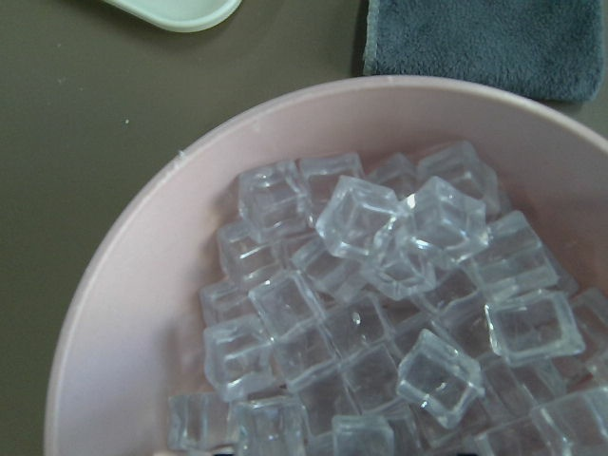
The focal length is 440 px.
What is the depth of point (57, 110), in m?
0.243
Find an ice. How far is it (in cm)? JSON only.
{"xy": [440, 379], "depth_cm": 15.9}
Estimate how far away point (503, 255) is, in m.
0.155
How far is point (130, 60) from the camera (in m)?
0.247
